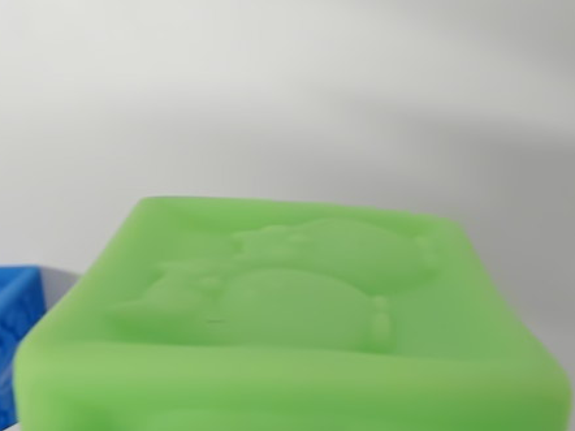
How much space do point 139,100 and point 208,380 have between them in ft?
0.58

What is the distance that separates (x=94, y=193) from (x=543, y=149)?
6.34 inches

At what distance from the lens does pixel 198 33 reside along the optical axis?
8.77 inches

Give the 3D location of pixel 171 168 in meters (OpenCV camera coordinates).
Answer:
(-0.042, -0.017, 0.238)

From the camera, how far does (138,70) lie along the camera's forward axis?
227 millimetres

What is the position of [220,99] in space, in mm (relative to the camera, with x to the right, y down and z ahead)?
(-23, -40, 229)

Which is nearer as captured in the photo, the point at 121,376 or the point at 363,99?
the point at 121,376

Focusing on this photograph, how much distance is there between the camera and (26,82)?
0.23 meters

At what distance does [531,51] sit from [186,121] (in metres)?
0.12

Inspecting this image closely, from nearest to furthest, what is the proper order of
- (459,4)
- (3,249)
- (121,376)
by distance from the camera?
(121,376), (459,4), (3,249)

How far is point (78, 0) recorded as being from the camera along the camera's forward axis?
221mm

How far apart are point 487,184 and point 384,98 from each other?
0.160 ft

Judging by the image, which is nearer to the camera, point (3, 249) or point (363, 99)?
point (363, 99)

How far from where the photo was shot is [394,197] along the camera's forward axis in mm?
237

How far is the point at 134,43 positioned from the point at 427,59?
0.10 m

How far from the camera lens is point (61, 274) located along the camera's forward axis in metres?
0.25

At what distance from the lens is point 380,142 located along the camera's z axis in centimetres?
23.2

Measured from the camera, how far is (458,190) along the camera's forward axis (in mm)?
236

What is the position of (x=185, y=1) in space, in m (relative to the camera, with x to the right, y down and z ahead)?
(-0.034, -0.071, 0.220)

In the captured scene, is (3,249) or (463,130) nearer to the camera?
(463,130)

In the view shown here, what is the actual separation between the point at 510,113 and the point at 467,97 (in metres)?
0.02

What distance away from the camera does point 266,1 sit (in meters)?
0.22

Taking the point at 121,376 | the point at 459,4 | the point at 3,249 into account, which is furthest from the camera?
the point at 3,249
